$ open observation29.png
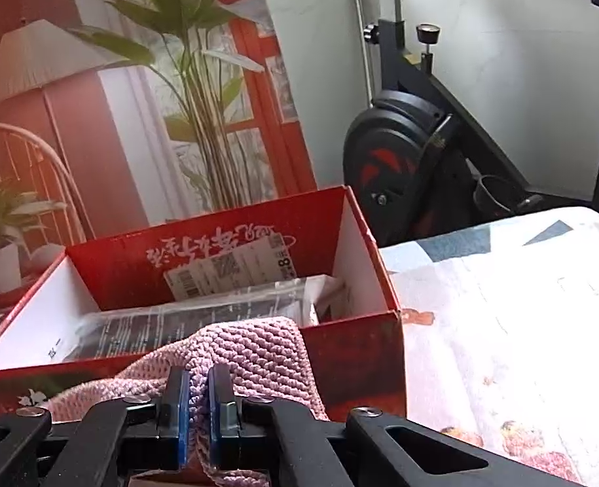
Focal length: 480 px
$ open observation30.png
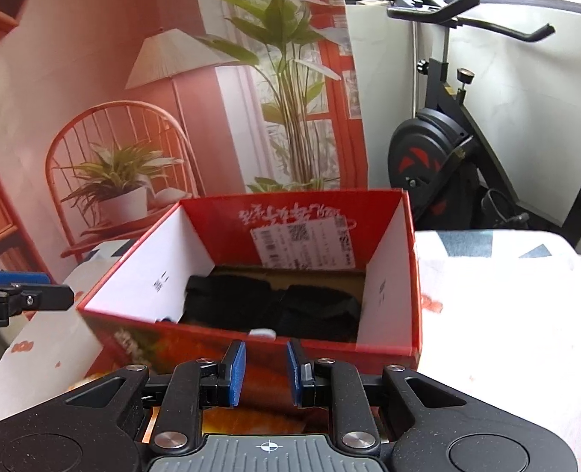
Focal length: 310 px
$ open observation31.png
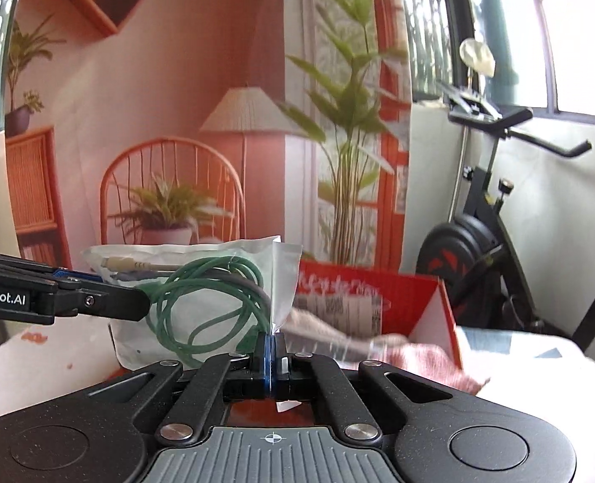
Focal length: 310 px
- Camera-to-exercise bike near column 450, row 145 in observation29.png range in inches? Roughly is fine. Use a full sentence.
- Seen from the camera, the exercise bike near column 450, row 145 in observation29.png lies at a depth of 44 in.
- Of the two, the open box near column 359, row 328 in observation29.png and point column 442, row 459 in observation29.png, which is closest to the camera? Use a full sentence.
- Out of the open box near column 359, row 328 in observation29.png and point column 442, row 459 in observation29.png, closest to the camera is point column 442, row 459 in observation29.png.
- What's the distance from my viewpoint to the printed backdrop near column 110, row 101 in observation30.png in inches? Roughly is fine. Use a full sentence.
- The range from the camera to the printed backdrop near column 110, row 101 in observation30.png is 27 in.
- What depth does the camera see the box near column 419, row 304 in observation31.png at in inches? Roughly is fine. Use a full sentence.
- Relative to the camera, the box near column 419, row 304 in observation31.png sits at a depth of 16 in.
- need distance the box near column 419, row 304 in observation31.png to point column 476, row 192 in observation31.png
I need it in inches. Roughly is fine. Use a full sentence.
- From the box near column 419, row 304 in observation31.png to point column 476, row 192 in observation31.png it is 32 in.
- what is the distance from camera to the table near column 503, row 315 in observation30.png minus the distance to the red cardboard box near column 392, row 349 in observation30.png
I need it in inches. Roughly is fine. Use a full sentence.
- Depth-wise, the table near column 503, row 315 in observation30.png exceeds the red cardboard box near column 392, row 349 in observation30.png by 7 in.
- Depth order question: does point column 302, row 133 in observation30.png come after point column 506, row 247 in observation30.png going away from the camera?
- yep
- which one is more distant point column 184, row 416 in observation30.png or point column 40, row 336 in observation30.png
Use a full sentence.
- Checking point column 184, row 416 in observation30.png against point column 40, row 336 in observation30.png, the farther from the camera turns out to be point column 40, row 336 in observation30.png.
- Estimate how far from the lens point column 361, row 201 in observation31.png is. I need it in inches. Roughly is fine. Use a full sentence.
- Measured from the camera, point column 361, row 201 in observation31.png is 38 in away.
